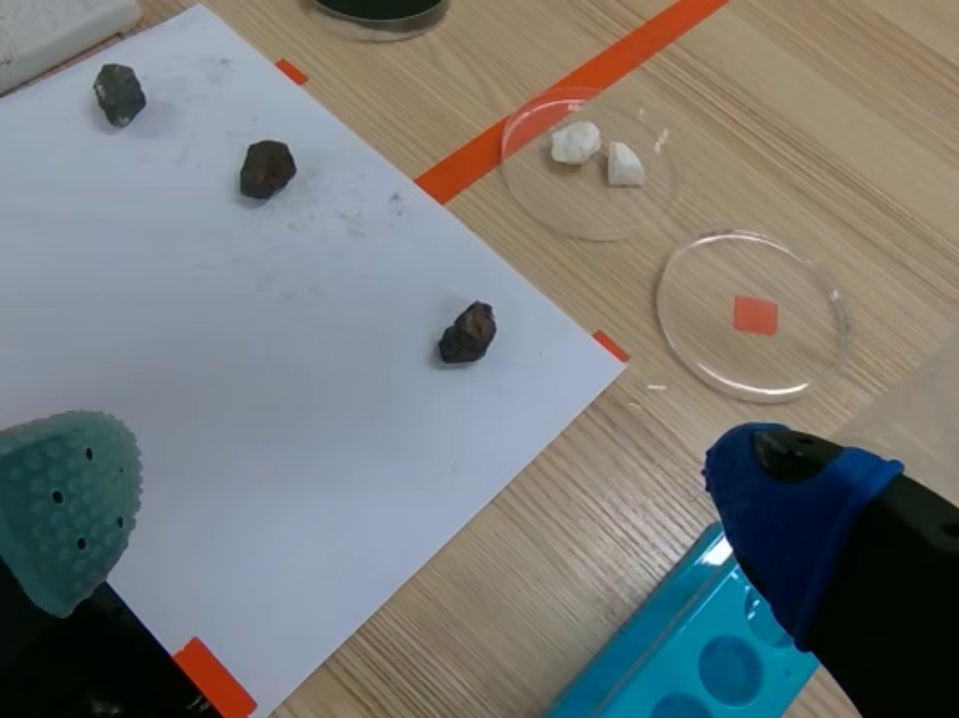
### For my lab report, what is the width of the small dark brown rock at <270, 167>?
24 mm

